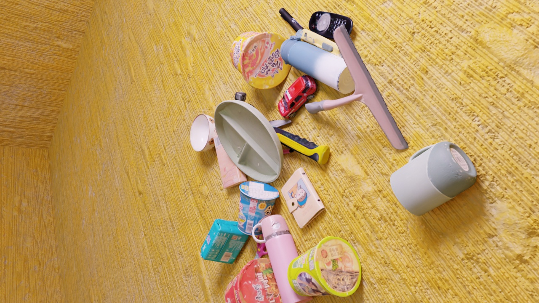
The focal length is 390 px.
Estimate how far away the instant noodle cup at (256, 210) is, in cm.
94.6
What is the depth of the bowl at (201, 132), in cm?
117.1
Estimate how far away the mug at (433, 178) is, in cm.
62.2
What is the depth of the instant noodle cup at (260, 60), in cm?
96.1
